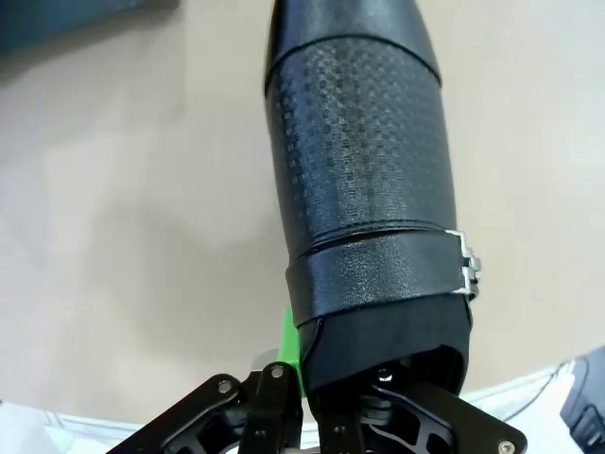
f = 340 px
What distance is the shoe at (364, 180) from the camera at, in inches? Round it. Looks like 4 inches.
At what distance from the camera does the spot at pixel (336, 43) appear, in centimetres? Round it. About 10 centimetres from the camera.
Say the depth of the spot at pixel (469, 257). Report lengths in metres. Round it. 0.11 metres from the camera.
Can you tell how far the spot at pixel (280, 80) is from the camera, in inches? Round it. About 4 inches.
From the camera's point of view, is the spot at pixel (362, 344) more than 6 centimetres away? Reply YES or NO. YES
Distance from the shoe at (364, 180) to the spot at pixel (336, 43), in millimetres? roughly 48 millimetres
